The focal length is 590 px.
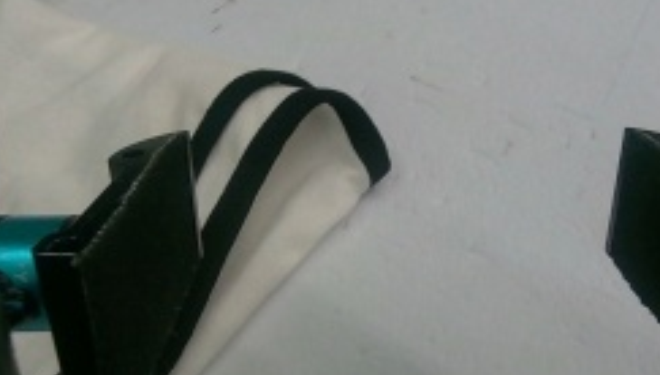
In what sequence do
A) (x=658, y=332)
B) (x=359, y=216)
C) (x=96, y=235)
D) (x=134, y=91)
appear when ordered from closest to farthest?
(x=96, y=235) < (x=658, y=332) < (x=359, y=216) < (x=134, y=91)

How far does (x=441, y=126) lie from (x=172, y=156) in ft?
0.40

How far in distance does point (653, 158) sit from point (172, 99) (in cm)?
16.3

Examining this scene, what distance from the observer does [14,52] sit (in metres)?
0.23

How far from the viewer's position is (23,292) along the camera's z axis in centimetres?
7.5

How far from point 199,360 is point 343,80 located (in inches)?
4.45

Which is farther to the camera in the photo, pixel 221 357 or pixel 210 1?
pixel 210 1

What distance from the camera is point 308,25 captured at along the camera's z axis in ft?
0.78

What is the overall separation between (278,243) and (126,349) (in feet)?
0.31

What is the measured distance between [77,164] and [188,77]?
0.05m

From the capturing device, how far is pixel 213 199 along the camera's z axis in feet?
0.57

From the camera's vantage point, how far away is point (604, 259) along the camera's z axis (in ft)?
0.54

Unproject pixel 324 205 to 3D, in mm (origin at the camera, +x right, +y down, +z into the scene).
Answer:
(-2, 5, 182)

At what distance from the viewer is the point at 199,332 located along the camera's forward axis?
0.15 meters

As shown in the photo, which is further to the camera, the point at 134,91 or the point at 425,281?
the point at 134,91

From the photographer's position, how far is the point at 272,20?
24.2 cm

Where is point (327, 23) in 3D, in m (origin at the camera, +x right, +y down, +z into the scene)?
(-0.001, -0.067, 0.239)

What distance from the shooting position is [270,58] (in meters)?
0.23

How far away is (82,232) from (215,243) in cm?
8.9

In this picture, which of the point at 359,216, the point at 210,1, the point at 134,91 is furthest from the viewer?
the point at 210,1

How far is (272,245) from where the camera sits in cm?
17.2

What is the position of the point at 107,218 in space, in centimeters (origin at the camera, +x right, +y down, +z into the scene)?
(-2.9, 0.4, 7.7)

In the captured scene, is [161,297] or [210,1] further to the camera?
[210,1]
